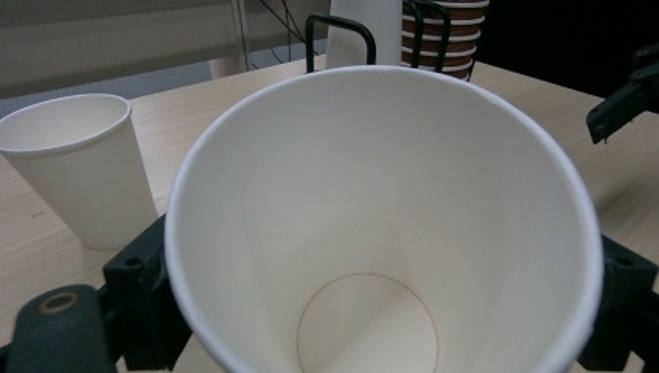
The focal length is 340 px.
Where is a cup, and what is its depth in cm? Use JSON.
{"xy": [384, 226], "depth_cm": 12.0}
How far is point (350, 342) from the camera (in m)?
0.12
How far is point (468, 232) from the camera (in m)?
0.09
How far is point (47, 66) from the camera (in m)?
1.25
